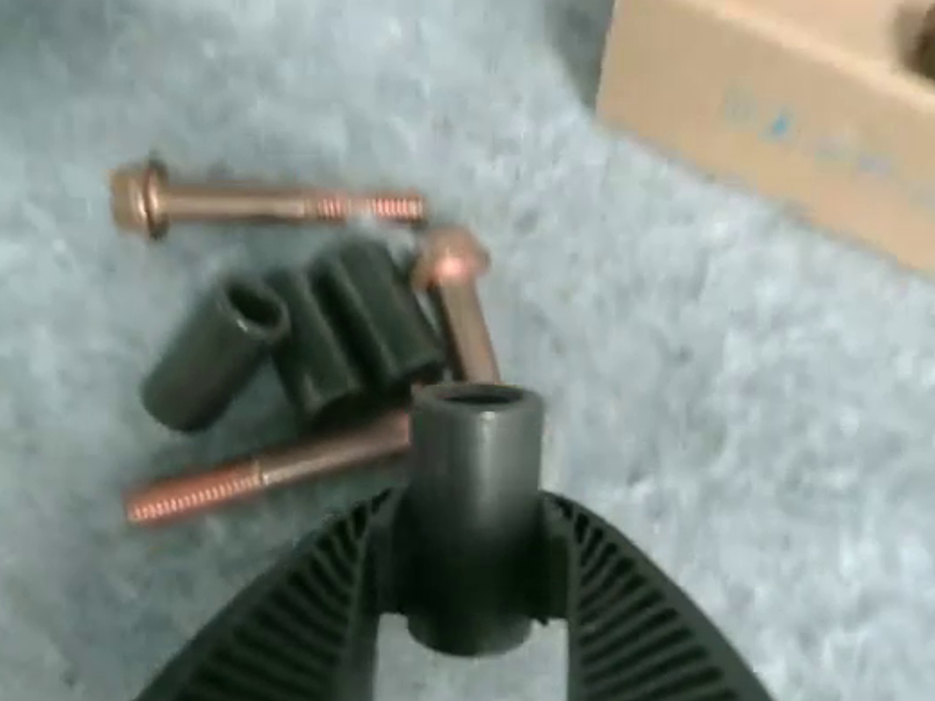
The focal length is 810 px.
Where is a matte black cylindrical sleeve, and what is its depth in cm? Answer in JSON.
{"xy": [232, 329], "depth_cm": 16.3}
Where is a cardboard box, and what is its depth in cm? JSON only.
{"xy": [756, 58], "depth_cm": 17.5}
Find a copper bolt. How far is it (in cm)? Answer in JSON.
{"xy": [144, 202], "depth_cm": 19.1}
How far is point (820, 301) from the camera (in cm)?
20.3
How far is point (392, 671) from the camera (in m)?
0.166
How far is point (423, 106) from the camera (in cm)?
21.7
